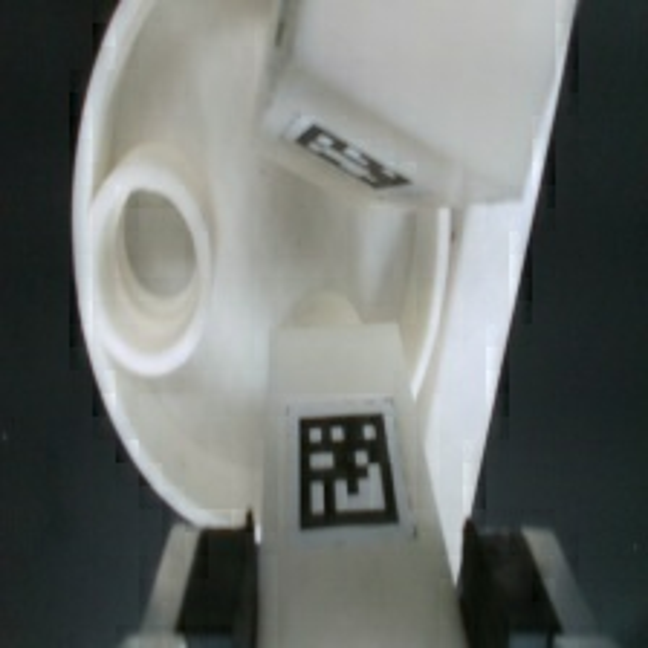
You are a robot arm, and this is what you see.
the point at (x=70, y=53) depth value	0.135 m
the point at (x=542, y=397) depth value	0.185 m
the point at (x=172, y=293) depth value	0.144 m
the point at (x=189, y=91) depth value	0.135 m
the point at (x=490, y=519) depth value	0.192 m
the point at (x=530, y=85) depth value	0.065 m
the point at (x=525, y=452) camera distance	0.189 m
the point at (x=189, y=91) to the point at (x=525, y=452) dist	0.150 m
